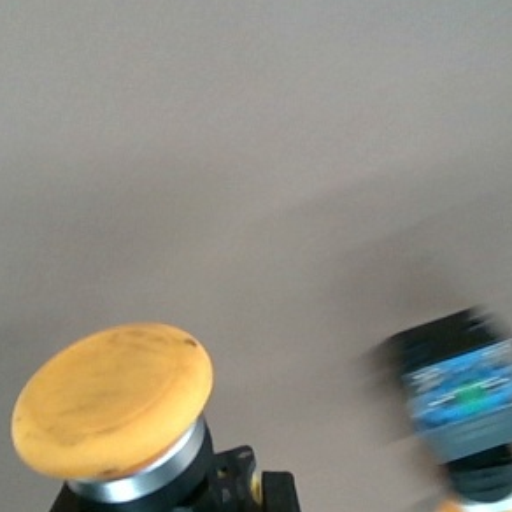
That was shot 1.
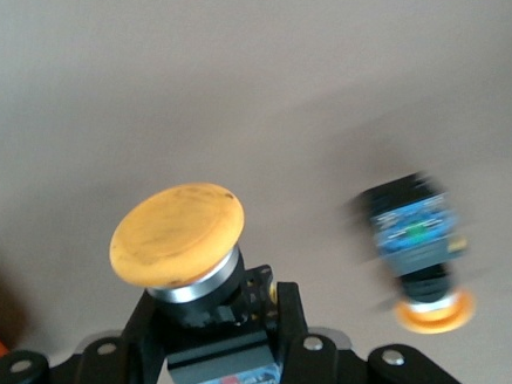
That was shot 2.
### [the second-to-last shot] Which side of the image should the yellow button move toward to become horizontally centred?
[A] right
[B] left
[A]

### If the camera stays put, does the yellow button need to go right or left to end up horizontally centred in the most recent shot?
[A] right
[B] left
[A]

